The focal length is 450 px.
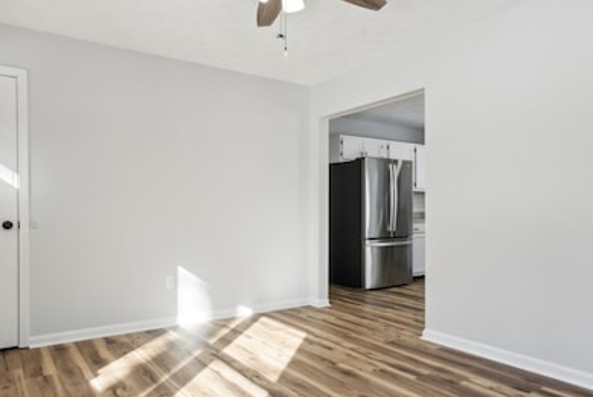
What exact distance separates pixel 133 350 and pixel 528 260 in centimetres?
293

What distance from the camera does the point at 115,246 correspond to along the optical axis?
3.94 meters

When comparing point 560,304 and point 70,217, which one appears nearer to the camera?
point 560,304

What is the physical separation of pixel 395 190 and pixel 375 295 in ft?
5.02

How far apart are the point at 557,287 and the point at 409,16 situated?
212cm

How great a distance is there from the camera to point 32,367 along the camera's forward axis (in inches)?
123

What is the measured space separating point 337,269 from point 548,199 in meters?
3.88

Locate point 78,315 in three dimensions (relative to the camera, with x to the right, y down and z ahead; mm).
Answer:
(-1768, 958, 3770)

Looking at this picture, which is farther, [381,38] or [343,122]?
[343,122]

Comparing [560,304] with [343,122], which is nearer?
[560,304]

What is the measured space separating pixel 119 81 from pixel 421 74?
8.41ft

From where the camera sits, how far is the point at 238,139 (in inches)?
181

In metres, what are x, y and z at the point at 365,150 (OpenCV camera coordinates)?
(1.03, -0.71, 6.66)

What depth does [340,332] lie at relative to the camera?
3.87 m

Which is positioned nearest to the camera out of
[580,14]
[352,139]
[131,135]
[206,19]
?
[580,14]

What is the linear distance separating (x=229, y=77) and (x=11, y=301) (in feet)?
8.84

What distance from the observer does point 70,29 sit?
366 centimetres

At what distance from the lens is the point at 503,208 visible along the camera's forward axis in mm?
3073

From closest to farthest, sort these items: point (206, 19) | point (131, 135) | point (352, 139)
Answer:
point (206, 19)
point (131, 135)
point (352, 139)

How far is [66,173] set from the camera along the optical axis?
3.77 m

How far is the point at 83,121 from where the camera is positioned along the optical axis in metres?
3.84

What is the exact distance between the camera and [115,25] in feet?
11.6

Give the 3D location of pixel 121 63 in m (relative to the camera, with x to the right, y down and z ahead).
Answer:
(-1.49, -1.15, 4.01)
